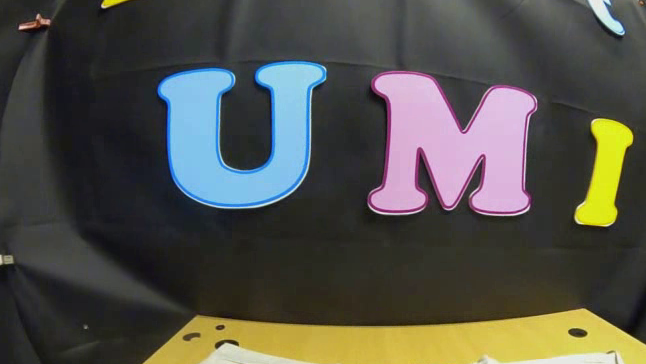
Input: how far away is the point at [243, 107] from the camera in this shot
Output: 53.2 cm
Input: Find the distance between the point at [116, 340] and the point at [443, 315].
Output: 75.5 cm
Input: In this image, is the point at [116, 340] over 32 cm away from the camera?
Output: Yes
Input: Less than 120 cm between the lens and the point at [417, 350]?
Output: Yes
